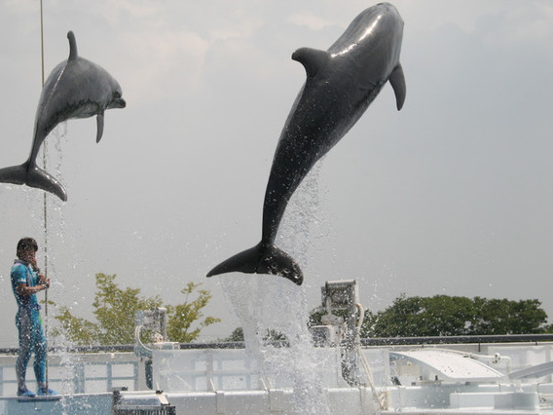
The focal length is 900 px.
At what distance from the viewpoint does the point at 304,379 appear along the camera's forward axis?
10.7m

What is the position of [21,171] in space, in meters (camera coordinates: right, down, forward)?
(-2.43, -0.34, 8.58)

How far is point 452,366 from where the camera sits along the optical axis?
478 inches

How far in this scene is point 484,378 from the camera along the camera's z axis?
1191 cm

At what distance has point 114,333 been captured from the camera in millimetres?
27698

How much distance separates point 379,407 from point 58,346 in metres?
6.26

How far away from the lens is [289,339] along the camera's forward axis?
10.4 m

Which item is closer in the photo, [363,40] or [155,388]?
[363,40]

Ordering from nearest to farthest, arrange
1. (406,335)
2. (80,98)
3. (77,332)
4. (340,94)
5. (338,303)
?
(340,94) → (80,98) → (338,303) → (77,332) → (406,335)

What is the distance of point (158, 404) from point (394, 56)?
3.90m

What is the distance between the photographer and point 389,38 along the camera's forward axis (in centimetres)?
769

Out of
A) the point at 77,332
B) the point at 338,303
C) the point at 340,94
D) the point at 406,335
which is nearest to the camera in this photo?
the point at 340,94

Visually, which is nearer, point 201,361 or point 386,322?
point 201,361

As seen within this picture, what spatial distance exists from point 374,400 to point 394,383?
164 cm

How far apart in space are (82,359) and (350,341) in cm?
400

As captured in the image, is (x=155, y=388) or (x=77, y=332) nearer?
(x=155, y=388)

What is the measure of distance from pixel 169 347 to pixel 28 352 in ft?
9.72

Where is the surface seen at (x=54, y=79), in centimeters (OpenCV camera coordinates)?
(-219, -126, 886)

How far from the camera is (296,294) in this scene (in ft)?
31.8

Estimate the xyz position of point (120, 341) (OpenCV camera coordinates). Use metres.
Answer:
(-4.96, 4.25, 28.59)

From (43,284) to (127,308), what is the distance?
18833mm

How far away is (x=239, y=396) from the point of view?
1139cm

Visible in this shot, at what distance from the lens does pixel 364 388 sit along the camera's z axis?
11384 mm
